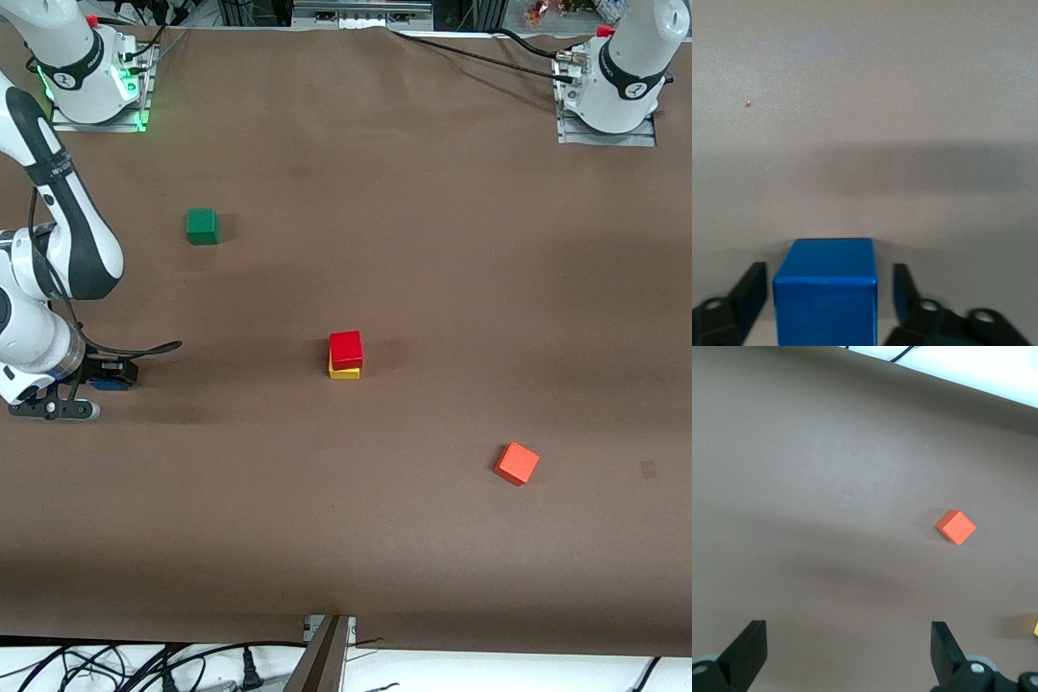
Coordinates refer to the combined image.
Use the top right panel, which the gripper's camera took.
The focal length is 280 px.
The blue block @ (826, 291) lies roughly 3.1 centimeters from the fingertips.
